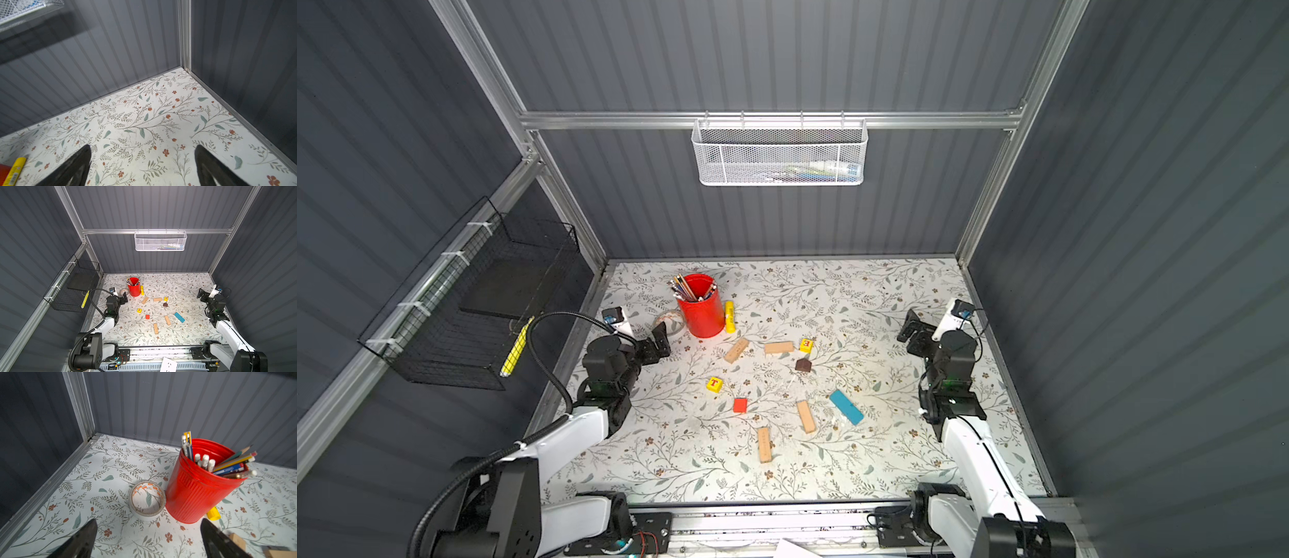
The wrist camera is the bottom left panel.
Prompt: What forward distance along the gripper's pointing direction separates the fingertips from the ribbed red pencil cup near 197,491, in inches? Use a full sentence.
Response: The remaining forward travel before the fingers are even with the ribbed red pencil cup near 197,491 is 3 inches.

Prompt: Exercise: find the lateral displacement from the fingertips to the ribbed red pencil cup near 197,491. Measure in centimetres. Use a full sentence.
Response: The sideways correction needed to align the end effector with the ribbed red pencil cup near 197,491 is 8 centimetres right.

